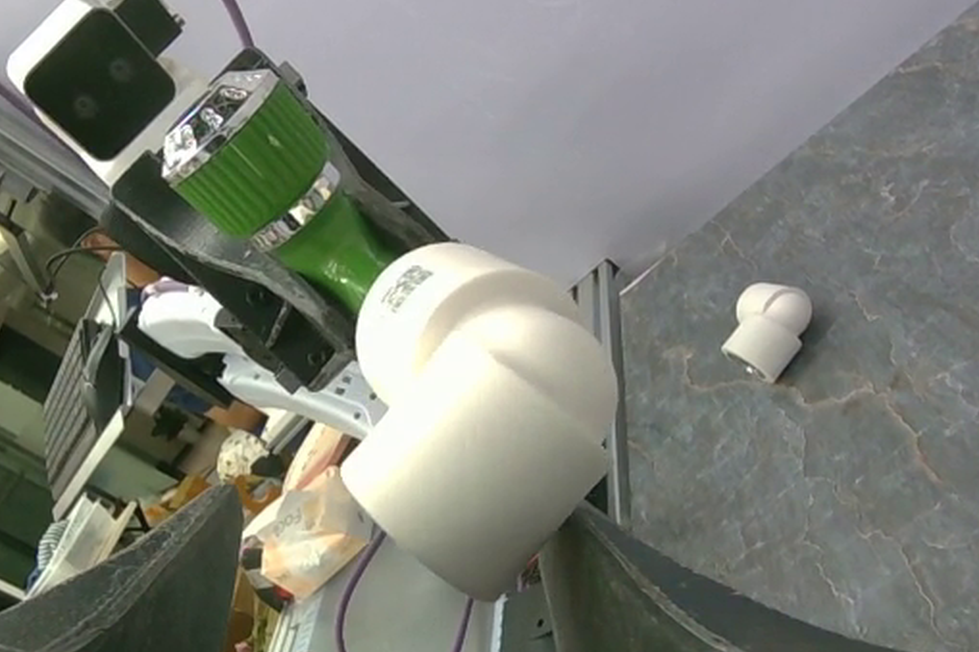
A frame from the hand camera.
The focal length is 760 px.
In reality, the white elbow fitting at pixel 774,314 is 4.0 centimetres wide.
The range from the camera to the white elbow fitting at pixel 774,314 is 46.0 centimetres.
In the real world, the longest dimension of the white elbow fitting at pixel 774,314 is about 5.9 centimetres.
